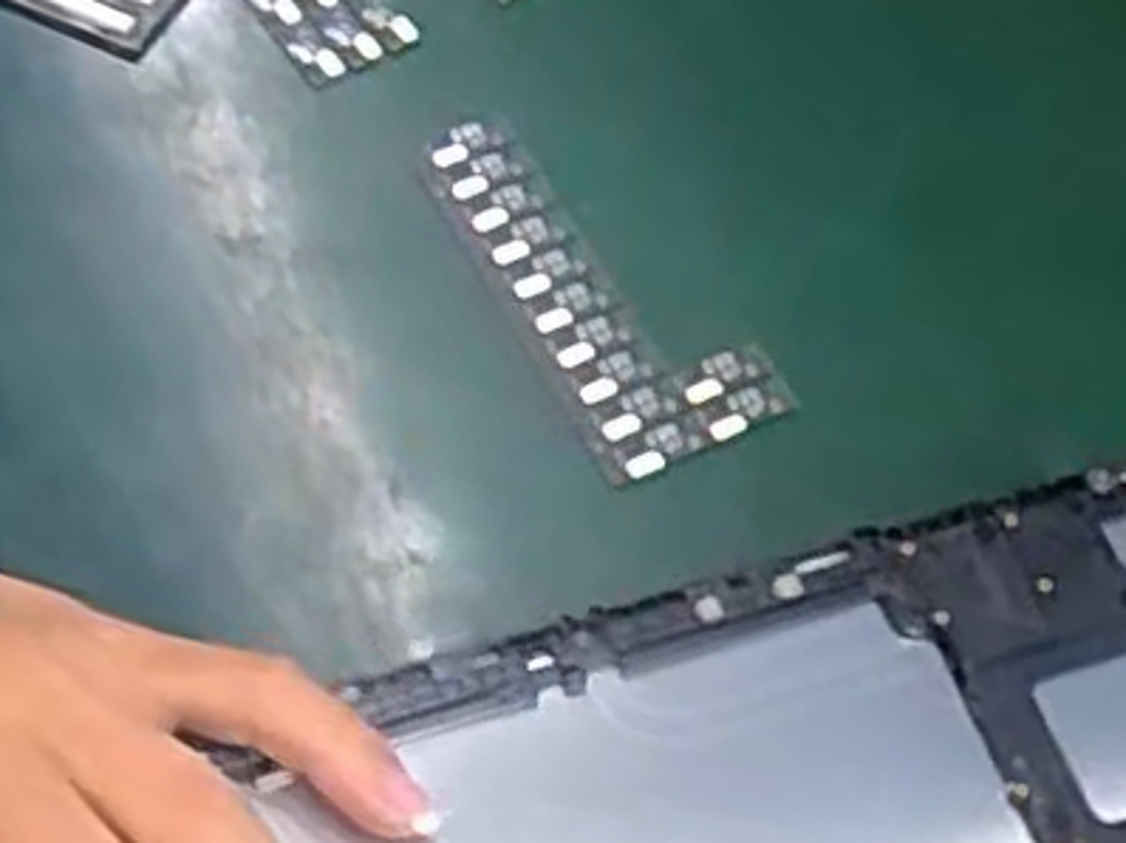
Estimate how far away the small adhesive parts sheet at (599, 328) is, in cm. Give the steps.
Edge pixels: (469, 121), (682, 467)
Actual span: about 8.9 cm
Span in pixels = sqrt((682 - 469)^2 + (467 - 121)^2) = 406 px
Focal length: about 1780 px
Distance = focal length * actual span / span in pixels = 1780 * 8.9 / 406 = 39.0 cm
